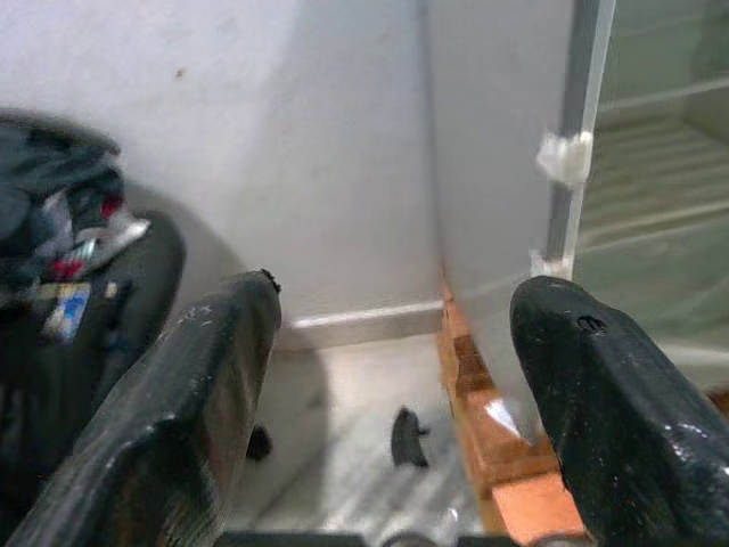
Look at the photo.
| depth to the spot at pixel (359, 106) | 0.821 metres. |
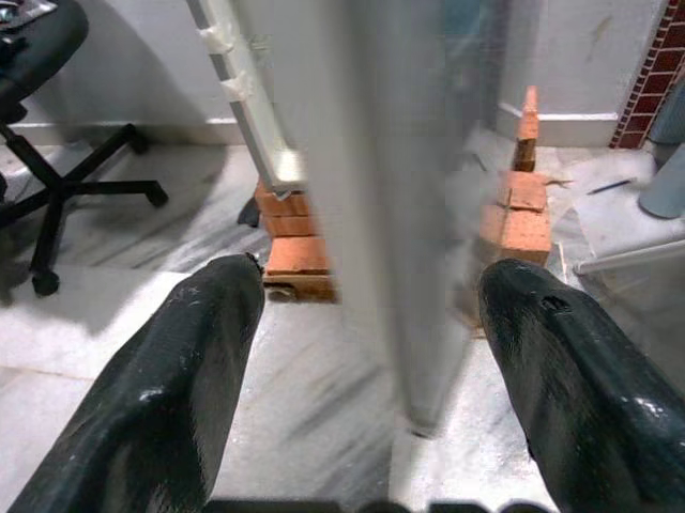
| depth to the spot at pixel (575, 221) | 0.944 metres. |
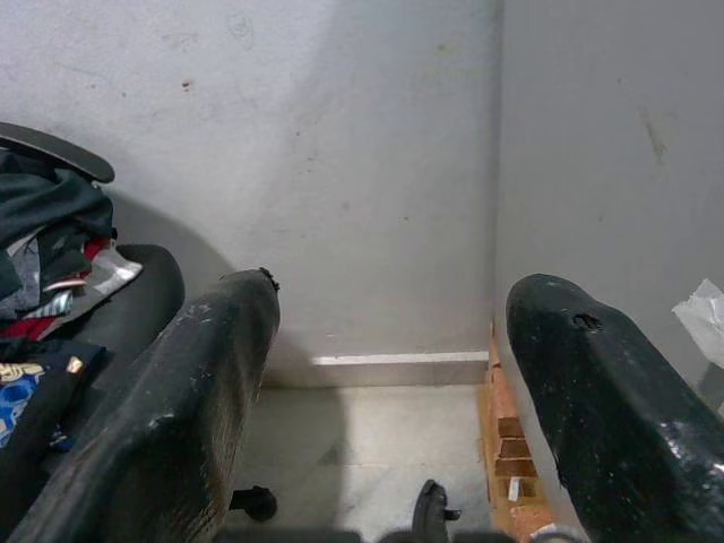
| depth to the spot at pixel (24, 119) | 0.681 metres. |
